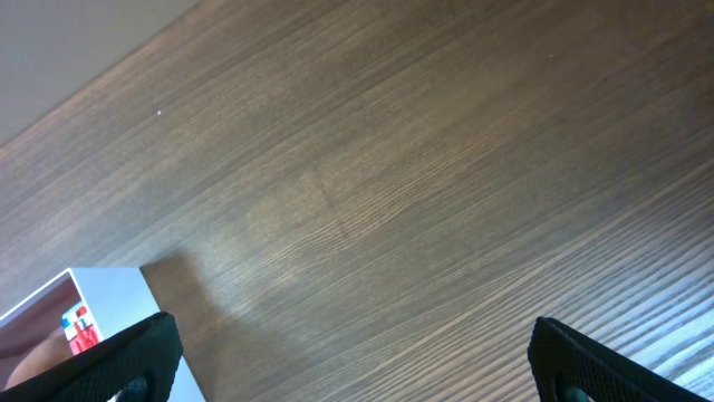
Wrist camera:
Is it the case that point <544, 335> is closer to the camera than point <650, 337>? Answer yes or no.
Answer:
yes
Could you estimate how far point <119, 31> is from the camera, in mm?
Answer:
463 millimeters
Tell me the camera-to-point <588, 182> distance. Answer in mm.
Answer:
364 millimeters
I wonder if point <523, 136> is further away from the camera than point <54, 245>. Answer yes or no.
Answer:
no
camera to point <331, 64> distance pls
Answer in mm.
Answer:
437 millimeters
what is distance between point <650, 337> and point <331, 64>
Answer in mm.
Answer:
432 millimeters
